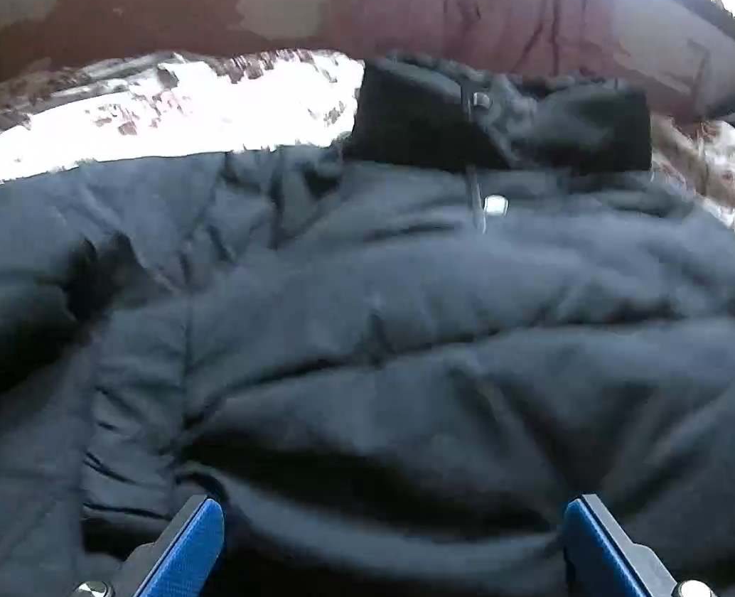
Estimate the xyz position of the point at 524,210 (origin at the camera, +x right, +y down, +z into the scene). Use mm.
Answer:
(96, -57, 258)

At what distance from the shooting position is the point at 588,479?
12.4 cm

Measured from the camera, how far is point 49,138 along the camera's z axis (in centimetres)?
35.3

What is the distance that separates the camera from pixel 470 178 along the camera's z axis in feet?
0.973

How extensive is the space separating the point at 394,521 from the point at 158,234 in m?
0.200

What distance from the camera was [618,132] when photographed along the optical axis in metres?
0.287

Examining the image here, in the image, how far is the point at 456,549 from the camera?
0.379ft

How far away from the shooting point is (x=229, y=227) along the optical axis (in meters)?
0.274

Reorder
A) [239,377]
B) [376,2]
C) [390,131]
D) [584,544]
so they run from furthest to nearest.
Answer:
[376,2], [390,131], [239,377], [584,544]

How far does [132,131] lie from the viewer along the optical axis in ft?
1.169

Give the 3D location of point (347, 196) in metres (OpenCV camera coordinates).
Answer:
(-0.014, -0.070, 0.297)

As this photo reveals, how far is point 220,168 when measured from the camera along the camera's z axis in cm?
31.8

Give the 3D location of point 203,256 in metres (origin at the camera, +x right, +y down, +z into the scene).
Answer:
(-0.096, -0.027, 0.247)

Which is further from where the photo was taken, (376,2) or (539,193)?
(376,2)

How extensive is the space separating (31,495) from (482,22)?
110.9 cm

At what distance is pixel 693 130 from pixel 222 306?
115.5 cm

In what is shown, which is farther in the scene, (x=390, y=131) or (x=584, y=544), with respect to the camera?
(x=390, y=131)

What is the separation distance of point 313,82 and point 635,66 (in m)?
0.878

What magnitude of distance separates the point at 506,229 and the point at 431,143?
0.401 ft

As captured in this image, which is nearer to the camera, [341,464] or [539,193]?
[341,464]

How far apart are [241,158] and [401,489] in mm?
290

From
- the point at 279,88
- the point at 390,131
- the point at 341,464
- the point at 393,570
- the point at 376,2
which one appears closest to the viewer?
the point at 393,570

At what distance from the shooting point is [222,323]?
20.0 cm
